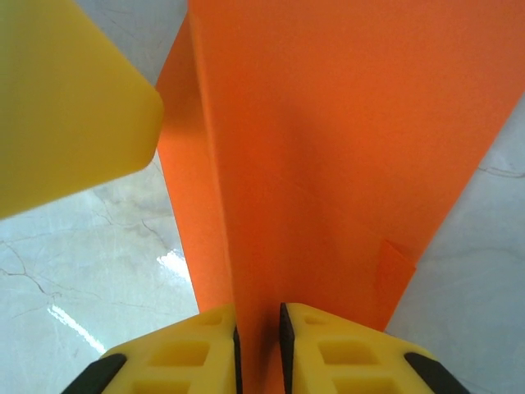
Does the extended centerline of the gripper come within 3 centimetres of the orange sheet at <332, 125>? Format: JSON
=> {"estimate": false}
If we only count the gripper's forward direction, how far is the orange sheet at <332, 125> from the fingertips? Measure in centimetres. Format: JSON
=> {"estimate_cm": 2.0}
